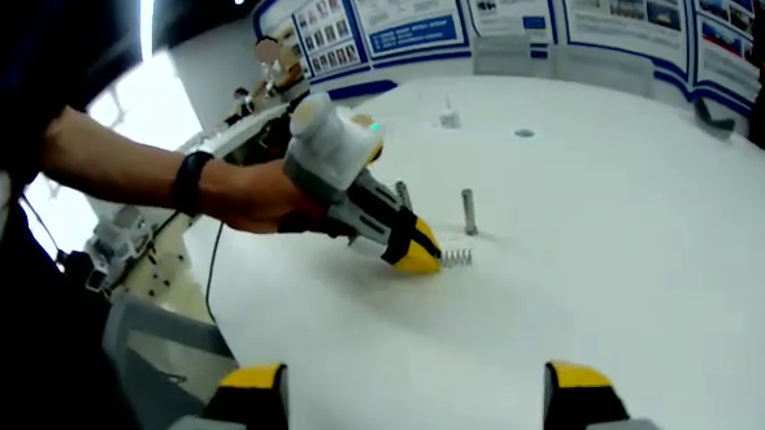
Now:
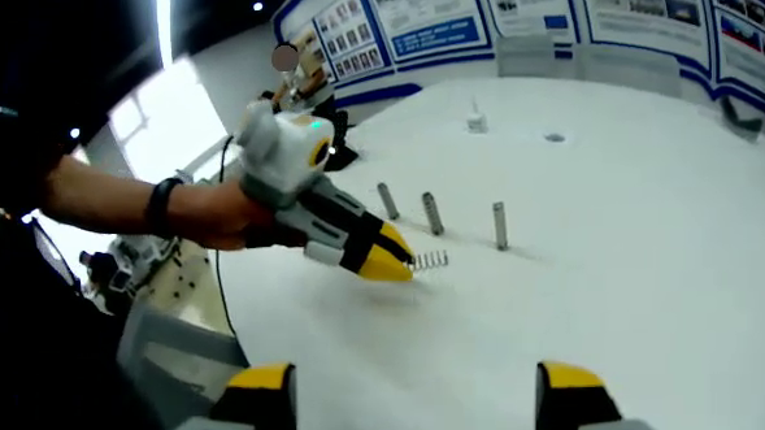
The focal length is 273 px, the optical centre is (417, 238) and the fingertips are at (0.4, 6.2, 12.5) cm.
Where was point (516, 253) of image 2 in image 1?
[486, 239]
